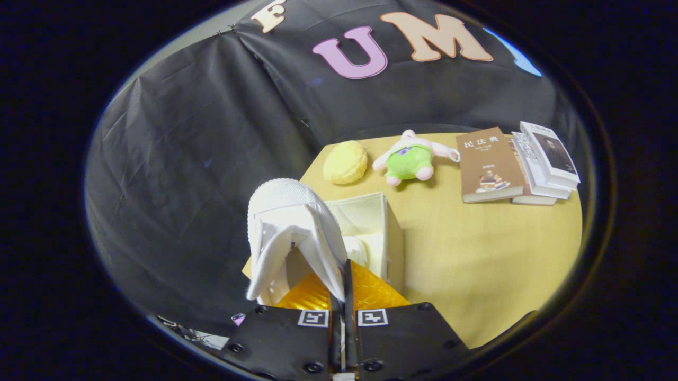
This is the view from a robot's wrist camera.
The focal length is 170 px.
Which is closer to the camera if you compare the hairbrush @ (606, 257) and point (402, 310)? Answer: No hairbrush in view
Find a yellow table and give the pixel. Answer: (476, 264)
